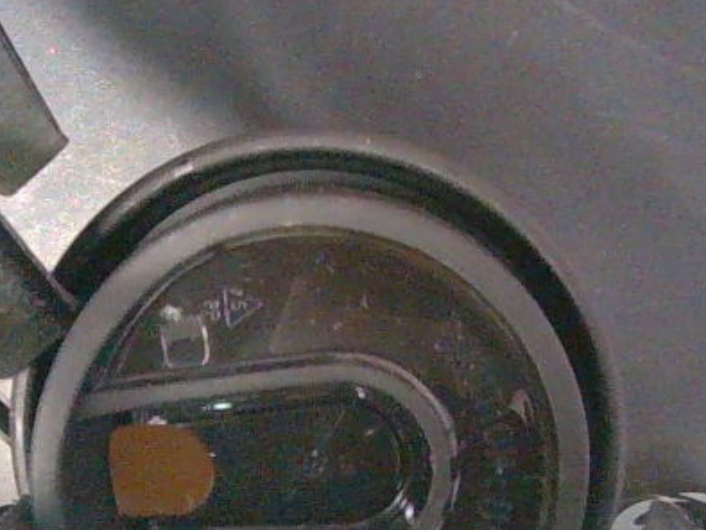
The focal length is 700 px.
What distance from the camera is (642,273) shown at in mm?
213

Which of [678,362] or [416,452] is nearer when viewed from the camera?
[416,452]

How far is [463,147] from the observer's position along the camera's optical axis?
0.678 ft

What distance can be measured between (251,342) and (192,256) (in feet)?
0.04

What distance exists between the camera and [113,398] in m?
0.09

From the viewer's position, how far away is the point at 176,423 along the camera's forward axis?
90 mm

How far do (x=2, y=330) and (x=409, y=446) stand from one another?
0.181 ft

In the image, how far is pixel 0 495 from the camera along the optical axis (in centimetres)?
21.1

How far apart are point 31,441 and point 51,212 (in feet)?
0.42

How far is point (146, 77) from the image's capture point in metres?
0.20

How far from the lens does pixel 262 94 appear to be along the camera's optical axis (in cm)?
20.3

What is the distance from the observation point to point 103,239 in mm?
99

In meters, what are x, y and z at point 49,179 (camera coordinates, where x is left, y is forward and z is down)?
(0.089, 0.203, -0.025)

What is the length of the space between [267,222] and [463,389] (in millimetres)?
33

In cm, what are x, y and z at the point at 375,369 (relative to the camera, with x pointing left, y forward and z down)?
(-0.3, 8.9, 1.3)

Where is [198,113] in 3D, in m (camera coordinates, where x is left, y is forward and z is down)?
(0.045, 0.203, -0.044)

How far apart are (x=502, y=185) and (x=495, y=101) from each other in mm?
24

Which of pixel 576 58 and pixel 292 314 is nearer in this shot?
pixel 292 314

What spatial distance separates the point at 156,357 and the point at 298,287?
0.02m

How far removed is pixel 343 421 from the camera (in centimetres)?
9.1

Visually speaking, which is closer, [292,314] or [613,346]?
[292,314]
